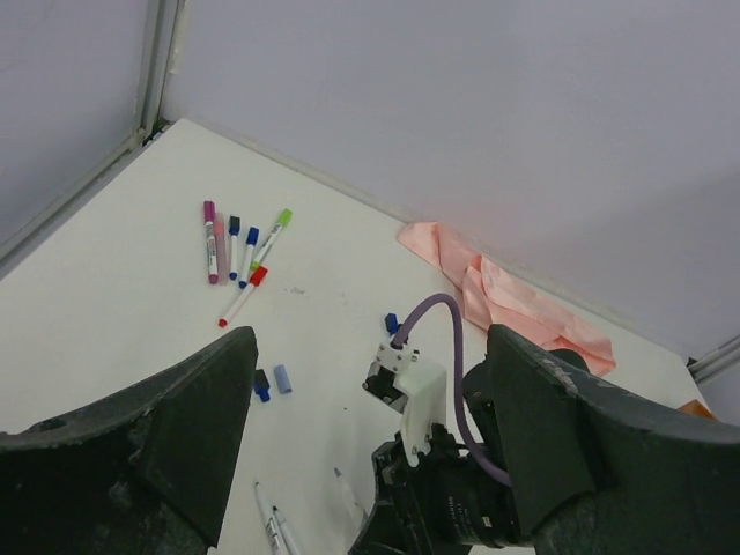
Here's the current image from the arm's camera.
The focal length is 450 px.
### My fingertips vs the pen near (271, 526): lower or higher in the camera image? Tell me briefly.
The fingertips are higher in the camera image.

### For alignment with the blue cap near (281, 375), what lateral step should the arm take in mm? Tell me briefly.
Around 98 millimetres to the left.

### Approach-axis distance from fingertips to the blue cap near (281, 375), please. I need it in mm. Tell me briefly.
Roughly 146 millimetres.

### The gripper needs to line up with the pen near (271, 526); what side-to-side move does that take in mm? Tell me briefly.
Close to 86 millimetres to the left.

